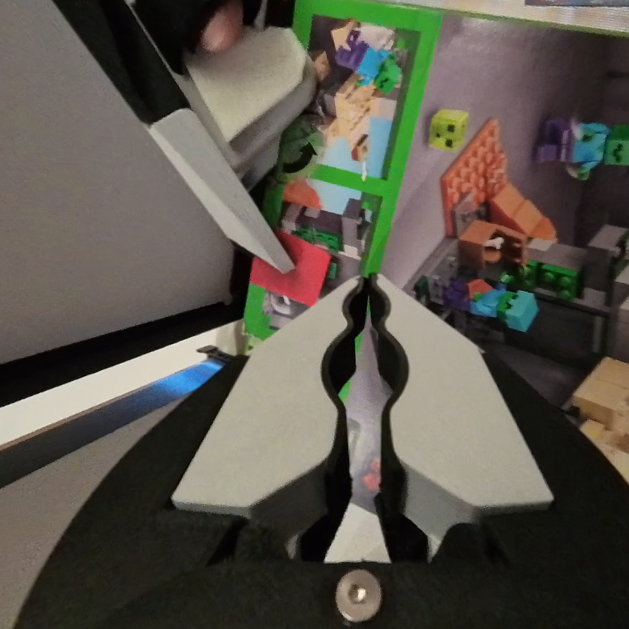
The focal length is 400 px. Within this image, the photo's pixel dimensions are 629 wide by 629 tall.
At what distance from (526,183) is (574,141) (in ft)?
0.057

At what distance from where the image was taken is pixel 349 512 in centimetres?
42.3

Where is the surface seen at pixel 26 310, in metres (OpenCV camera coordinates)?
(-0.285, -0.003, 0.461)

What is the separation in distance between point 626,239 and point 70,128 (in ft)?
1.602

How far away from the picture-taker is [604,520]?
5.5 cm

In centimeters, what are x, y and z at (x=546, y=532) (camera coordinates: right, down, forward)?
(3.5, 3.3, 5.5)

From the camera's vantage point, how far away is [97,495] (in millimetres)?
72

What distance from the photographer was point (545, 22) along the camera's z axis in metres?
0.108

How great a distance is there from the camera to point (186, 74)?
0.140 meters

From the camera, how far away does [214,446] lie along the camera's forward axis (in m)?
0.078

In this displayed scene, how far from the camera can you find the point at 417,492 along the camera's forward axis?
0.067m

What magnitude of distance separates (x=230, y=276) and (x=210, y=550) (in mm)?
706

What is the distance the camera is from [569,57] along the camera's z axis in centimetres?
10.7

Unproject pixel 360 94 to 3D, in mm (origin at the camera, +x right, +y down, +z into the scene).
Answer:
(18, -77, 140)

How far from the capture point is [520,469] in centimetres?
6.5
